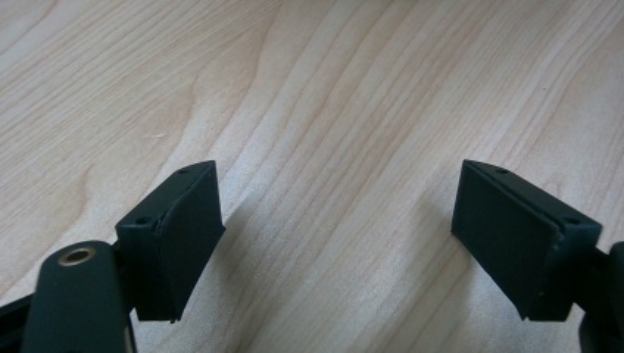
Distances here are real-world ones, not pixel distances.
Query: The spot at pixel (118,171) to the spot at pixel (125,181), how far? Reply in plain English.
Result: It's about 0.6 cm.
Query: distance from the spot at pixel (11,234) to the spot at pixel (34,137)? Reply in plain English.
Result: 3.9 cm or so.
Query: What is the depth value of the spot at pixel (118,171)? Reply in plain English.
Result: 11.5 cm or so.
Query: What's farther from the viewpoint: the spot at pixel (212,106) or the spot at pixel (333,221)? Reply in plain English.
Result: The spot at pixel (212,106) is deeper.
